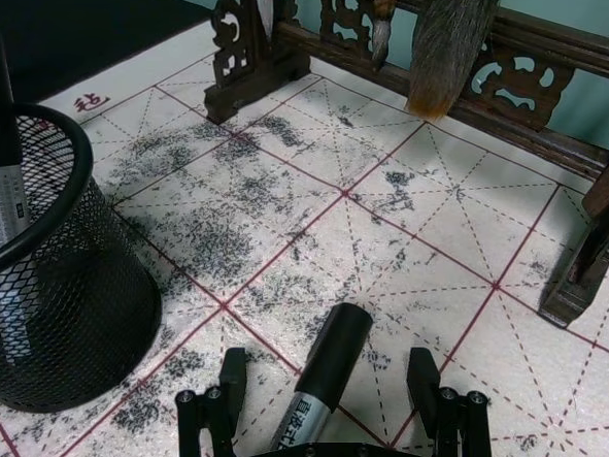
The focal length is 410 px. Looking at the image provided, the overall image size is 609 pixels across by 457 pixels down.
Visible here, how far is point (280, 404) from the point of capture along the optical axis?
0.572 ft

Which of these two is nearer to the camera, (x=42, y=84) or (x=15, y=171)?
(x=15, y=171)

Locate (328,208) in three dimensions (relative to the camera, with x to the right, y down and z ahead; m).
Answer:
(0.014, -0.012, 0.245)

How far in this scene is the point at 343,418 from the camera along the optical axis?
6.70 inches

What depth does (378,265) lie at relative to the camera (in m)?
0.218

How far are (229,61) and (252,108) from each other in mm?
39

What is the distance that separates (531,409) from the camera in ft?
0.559

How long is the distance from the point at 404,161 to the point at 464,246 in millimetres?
75

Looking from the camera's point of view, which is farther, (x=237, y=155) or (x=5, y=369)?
(x=237, y=155)

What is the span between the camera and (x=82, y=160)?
0.132 m

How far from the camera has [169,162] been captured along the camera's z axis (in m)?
0.274

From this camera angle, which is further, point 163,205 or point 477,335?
point 163,205

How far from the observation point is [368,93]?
32.3 cm

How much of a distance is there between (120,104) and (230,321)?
8.47 inches

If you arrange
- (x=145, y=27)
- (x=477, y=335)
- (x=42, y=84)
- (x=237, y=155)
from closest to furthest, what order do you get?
(x=477, y=335), (x=237, y=155), (x=42, y=84), (x=145, y=27)

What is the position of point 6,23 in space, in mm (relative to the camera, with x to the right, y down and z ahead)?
(-304, -209, 417)

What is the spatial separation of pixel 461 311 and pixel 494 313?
0.053 ft

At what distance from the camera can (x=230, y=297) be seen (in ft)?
0.680

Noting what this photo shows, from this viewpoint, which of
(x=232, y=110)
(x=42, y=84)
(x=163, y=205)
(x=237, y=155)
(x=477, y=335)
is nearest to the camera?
(x=477, y=335)

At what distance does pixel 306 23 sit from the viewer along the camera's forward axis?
1.173 ft

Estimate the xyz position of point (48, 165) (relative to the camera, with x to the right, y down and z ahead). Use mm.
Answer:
(-106, -26, 169)

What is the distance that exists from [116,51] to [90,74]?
0.136 ft

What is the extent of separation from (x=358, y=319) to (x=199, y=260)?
93mm
